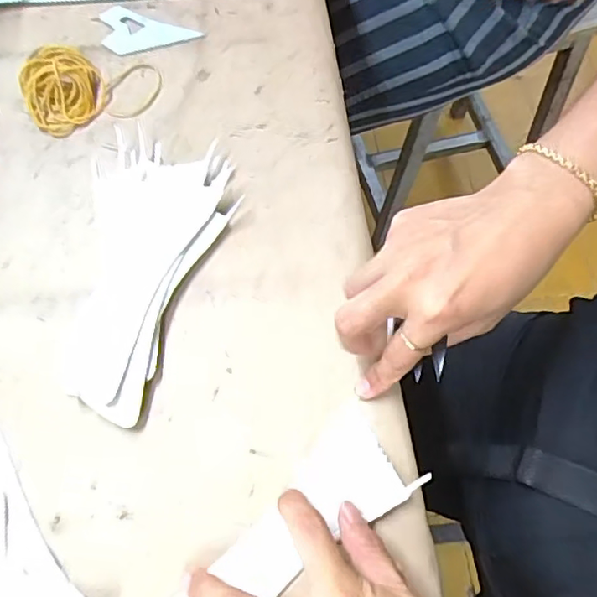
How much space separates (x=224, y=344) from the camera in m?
0.364

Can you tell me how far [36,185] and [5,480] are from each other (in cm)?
20.4

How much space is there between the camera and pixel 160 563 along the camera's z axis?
0.314 metres

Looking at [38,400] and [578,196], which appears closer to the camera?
[578,196]

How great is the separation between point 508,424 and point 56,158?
0.373 m

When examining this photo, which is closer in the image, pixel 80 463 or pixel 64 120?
pixel 80 463

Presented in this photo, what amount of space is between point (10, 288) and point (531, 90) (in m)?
1.249

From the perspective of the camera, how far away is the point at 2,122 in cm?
43.0

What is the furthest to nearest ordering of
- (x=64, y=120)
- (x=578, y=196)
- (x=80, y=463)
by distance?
(x=64, y=120), (x=80, y=463), (x=578, y=196)

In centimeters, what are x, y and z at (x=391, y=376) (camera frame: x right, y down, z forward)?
(5.4, 4.5, 33.4)

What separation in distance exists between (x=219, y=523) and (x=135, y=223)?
0.649ft

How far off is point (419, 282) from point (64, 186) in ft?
0.866

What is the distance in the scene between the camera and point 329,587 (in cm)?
26.5

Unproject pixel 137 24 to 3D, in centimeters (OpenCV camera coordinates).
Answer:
(-13.1, -22.3, 46.6)

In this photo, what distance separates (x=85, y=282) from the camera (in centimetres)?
37.5

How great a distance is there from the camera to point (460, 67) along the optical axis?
684 mm

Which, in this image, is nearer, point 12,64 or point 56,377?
point 56,377

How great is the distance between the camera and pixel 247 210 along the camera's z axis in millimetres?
403

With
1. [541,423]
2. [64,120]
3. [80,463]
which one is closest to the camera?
[80,463]

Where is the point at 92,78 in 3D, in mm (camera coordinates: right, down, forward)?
(-155, -166, 433)

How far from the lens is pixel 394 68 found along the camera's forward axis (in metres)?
0.684

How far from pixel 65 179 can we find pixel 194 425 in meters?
0.203

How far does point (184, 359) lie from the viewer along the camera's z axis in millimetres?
359
